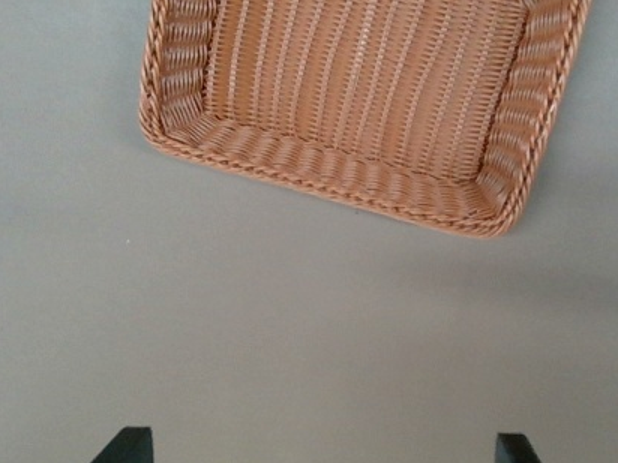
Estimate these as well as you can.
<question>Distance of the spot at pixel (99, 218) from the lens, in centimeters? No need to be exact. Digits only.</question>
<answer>62</answer>
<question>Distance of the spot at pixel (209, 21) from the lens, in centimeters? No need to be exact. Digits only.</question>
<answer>55</answer>
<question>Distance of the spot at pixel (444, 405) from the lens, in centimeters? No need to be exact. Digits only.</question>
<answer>62</answer>
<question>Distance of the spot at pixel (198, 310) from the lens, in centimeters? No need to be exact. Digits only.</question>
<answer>63</answer>
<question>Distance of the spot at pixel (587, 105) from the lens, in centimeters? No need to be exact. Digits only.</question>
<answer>52</answer>
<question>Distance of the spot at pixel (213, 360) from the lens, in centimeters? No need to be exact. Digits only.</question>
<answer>64</answer>
